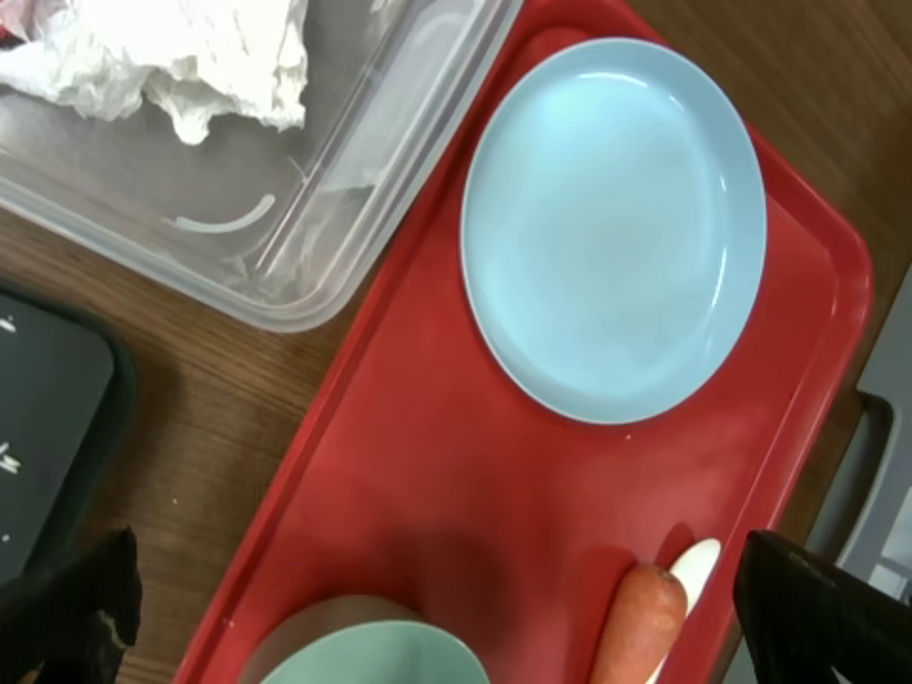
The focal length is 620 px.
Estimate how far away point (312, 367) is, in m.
0.270
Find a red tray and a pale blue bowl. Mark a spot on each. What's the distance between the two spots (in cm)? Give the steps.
Red tray: at (460, 504), depth ≈ 30.5 cm
Pale blue bowl: at (616, 202), depth ≈ 31.7 cm
Difference across the image ≈ 17.2 cm
Depth difference = 31.7 − 30.5 = 1.2 cm
Total distance = √(difference across the image² + depth difference²) = √(17.2² + 1.2²) = 17.2 cm
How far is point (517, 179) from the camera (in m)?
0.293
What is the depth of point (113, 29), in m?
0.195
